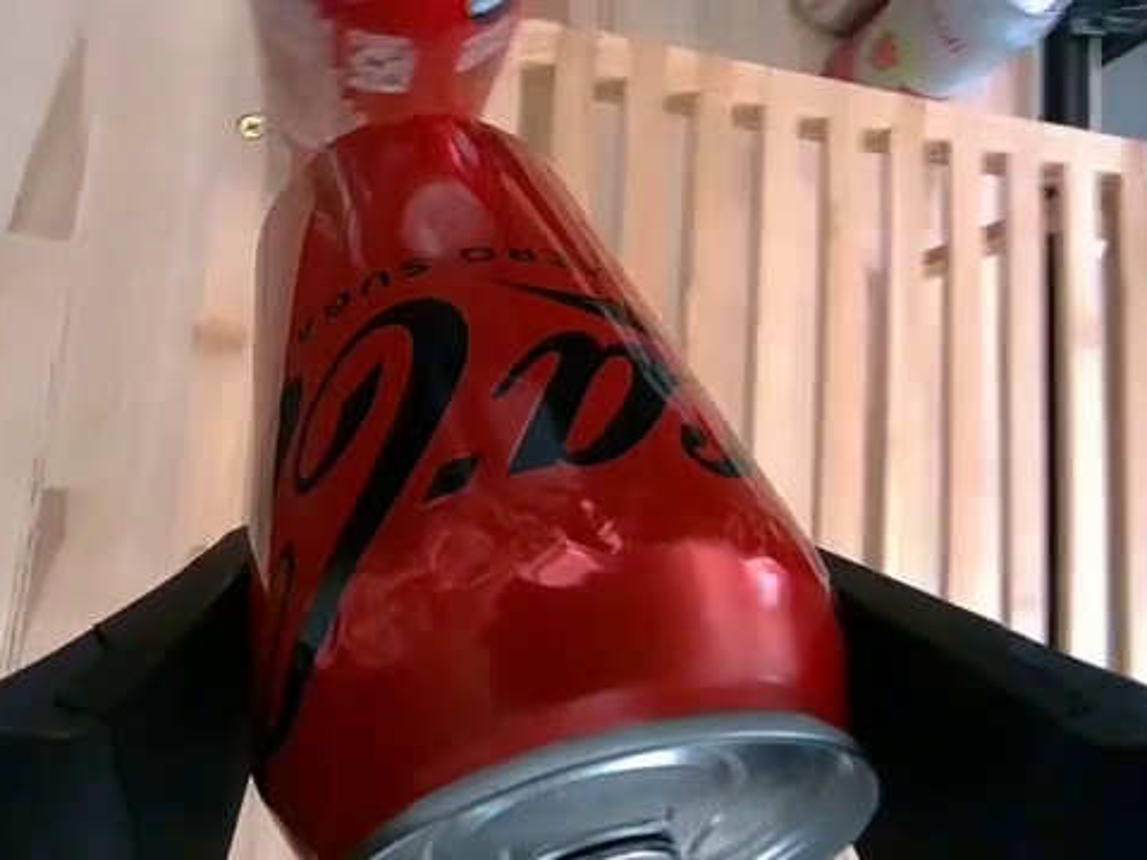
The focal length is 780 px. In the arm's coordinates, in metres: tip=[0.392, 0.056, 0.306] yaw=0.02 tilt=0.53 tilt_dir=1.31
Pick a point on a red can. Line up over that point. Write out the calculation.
Red can: pixel (512, 505)
Where the gripper would land: (541, 560)
Gap right in the picture: about -0.013 m
Gap up in the picture: about 0.005 m
Picture right, in the arm's axes = (cos(yaw), sin(yaw)) = (cos(0.02), sin(0.02)) = (1.000, 0.020)
Picture up, in the arm's axes = (-sin(yaw), cos(yaw)) = (-0.020, 1.000)
Move = gap right * picture right + gap up * picture up = -0.013 * (1.000, 0.020) + 0.005 * (-0.020, 1.000) = (-0.013, 0.005) m
New position = tip + move = (0.392, 0.056) + (-0.013, 0.005) = (0.379, 0.061) m
Distance to move = sqrt((-0.013)^2 + 0.005^2) = 0.014 m
Lined up to begin with (within 0.02 m)? 0.014 < 0.02, so yes
